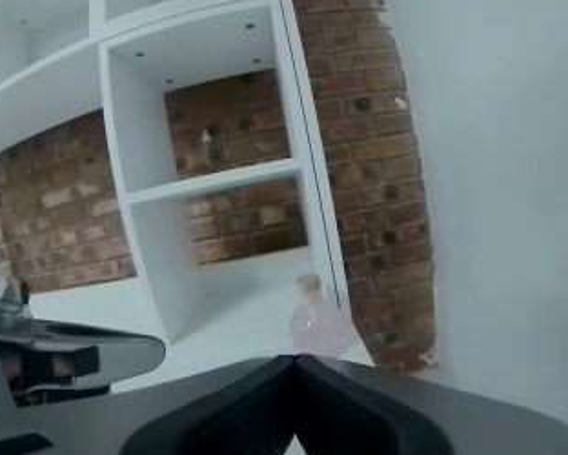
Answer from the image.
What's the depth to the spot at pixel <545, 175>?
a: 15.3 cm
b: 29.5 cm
b
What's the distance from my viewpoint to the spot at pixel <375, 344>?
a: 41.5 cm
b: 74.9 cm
b
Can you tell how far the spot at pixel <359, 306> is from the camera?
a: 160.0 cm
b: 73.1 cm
b
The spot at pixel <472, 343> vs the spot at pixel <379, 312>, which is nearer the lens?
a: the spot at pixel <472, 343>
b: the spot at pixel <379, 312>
a
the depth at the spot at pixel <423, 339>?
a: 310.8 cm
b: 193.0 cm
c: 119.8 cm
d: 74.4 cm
d
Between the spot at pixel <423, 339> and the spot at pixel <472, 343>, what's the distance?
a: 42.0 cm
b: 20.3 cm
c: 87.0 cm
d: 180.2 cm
b
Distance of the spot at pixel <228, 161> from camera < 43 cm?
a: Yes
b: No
b
